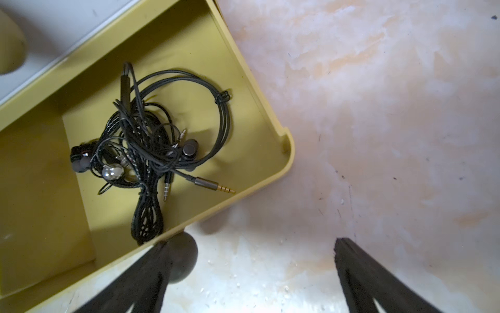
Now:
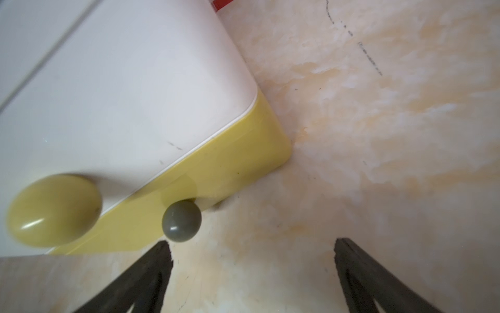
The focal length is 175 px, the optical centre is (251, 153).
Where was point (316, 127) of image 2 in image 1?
[253, 27]
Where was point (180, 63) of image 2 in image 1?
out of view
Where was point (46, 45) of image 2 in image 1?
out of view
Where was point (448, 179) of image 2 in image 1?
[340, 63]
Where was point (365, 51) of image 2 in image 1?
out of view
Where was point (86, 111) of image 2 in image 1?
out of view
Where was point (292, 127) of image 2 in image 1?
[232, 27]
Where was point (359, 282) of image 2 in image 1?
on the gripper
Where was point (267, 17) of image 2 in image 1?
out of view
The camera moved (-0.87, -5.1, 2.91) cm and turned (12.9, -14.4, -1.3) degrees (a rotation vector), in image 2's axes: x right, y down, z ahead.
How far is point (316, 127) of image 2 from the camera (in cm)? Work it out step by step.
Match in image 1: (253, 27)
Lens distortion: small, but non-square pixels can throw off triangulation
Depth ≈ 15.3 cm
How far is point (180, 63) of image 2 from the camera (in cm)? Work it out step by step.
Match in image 1: out of view, so can't triangulate
Depth ≈ 6.0 cm
